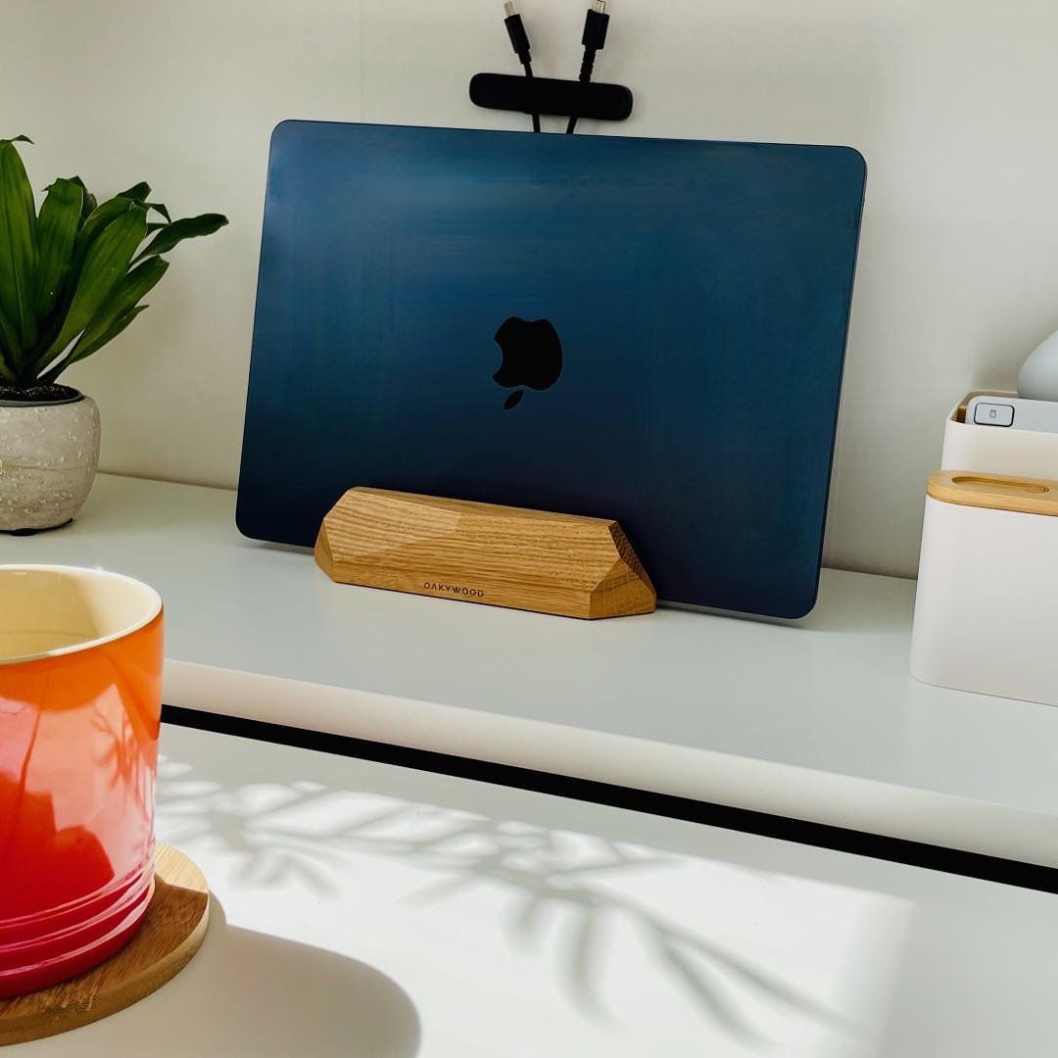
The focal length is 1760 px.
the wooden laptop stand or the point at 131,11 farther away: point at 131,11
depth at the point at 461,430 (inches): 34.5
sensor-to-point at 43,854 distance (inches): 19.3
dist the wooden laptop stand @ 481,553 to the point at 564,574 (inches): 1.7
